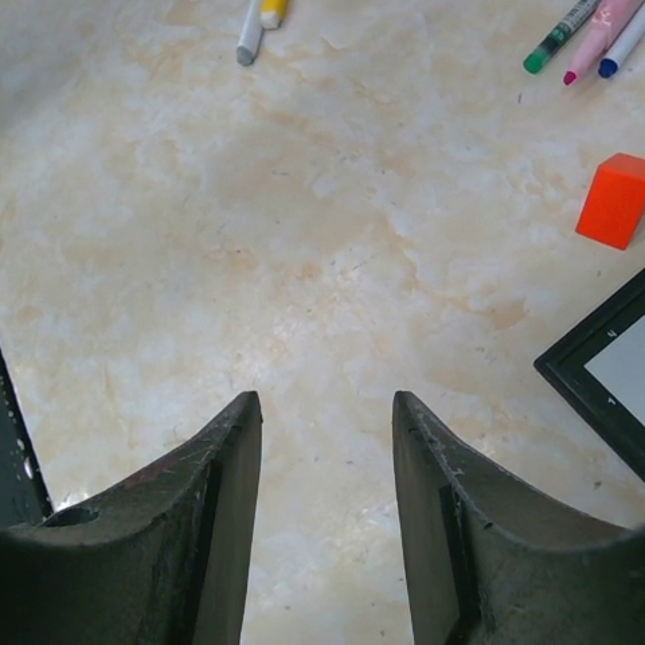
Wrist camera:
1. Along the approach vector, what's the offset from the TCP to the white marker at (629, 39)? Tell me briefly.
0.226 m ahead.
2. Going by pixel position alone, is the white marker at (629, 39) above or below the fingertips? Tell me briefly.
In the picture, the white marker at (629, 39) is above the fingertips.
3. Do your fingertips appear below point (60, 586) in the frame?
No.
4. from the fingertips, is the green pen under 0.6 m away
Yes
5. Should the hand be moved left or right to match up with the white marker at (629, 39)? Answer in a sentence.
The answer is right.
